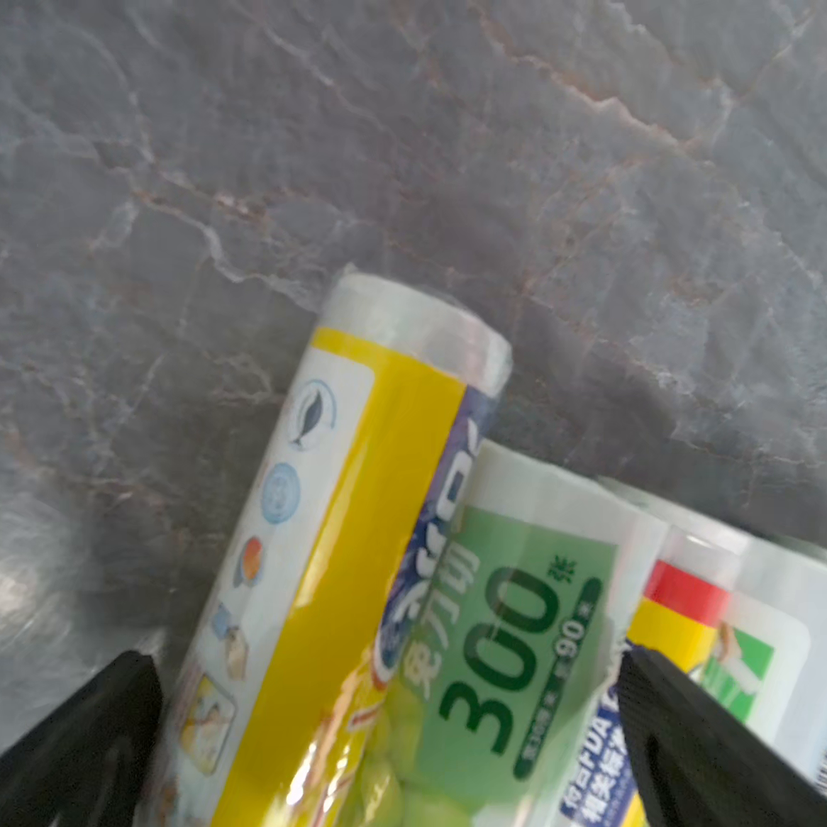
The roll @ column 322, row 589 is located 0.033 meters from the end effector's fingertips.
